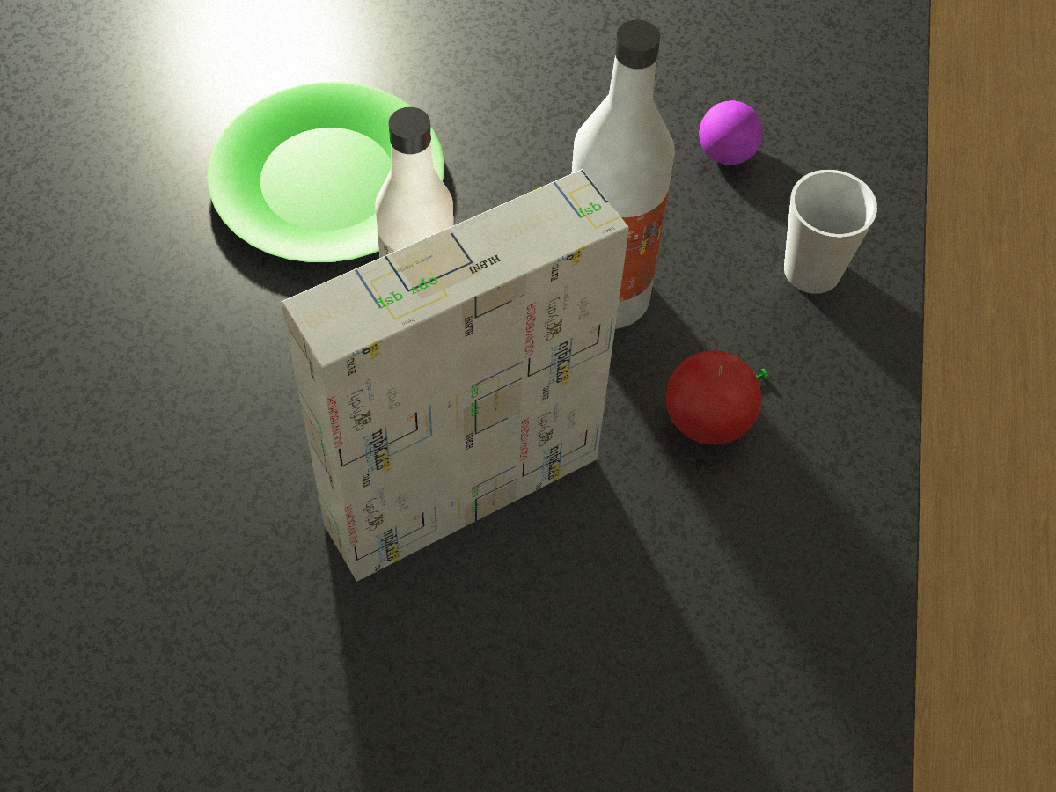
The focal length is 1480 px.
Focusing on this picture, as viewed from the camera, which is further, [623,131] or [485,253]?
[623,131]

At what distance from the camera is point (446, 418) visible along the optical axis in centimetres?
99.9

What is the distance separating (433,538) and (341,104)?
17.75 inches

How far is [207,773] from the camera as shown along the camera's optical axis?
1.043m

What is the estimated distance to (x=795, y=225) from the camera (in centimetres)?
121.7

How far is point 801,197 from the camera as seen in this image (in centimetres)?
124.0

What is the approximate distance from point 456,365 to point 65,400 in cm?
41.2

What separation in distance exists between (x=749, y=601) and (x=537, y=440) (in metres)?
0.204

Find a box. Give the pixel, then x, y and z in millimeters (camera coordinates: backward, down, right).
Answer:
[458, 370], at (-957, -17, -45)

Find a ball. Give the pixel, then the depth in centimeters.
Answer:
(730, 132), 130.7 centimeters

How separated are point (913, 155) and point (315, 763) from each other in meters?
0.766

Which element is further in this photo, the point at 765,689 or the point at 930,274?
the point at 930,274

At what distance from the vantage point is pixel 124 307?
1.250 metres

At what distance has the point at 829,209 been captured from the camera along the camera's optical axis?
4.139ft

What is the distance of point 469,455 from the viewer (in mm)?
1059

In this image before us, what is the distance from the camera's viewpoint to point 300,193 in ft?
4.315

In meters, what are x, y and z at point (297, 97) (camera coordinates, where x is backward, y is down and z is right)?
(-1.361, -0.274, -0.212)

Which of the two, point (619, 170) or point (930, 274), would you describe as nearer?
point (619, 170)

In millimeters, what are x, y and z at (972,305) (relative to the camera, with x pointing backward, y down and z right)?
(-2225, -135, 668)
